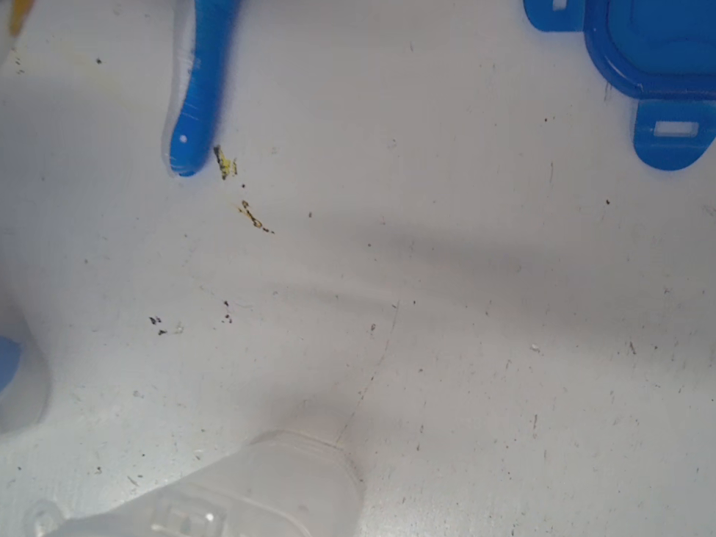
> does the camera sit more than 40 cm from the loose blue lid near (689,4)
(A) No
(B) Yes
A
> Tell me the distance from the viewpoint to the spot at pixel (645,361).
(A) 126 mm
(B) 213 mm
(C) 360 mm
B
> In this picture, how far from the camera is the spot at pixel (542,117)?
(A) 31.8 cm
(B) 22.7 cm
B
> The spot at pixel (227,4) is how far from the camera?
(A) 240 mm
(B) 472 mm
A
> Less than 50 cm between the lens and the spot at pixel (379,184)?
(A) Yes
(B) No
A
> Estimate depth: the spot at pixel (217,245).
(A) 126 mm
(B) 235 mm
B
